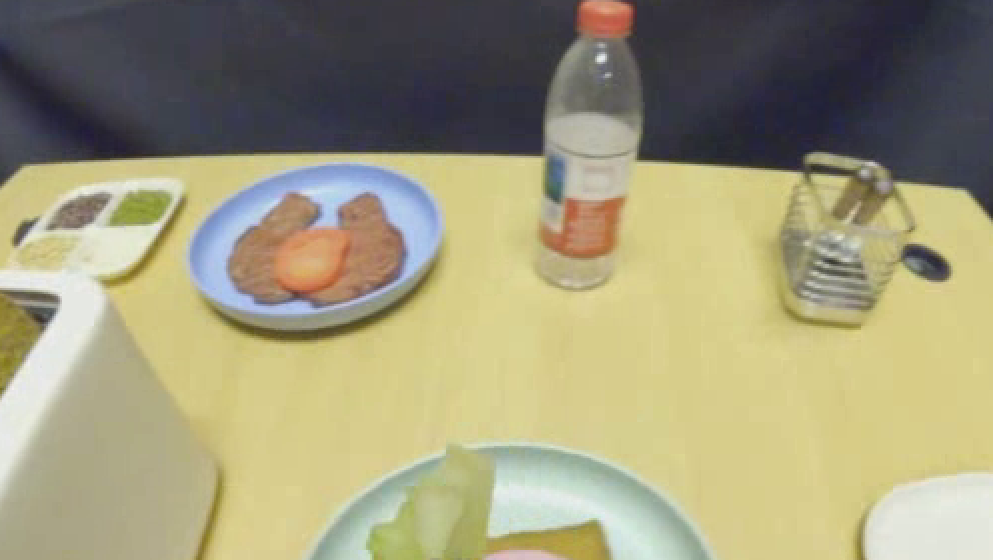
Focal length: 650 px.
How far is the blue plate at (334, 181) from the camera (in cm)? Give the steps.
True span ~ 21.0 cm
Opposite edges: (191, 279), (437, 217)
Apparent span = sqrt((437 - 191)**2 + (279 - 217)**2) = 254 px
Depth = focal length * true span / apparent span = 650 * 21.0 / 254 = 53.7 cm
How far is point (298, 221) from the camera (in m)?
0.536
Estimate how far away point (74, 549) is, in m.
0.198
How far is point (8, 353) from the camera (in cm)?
21.0
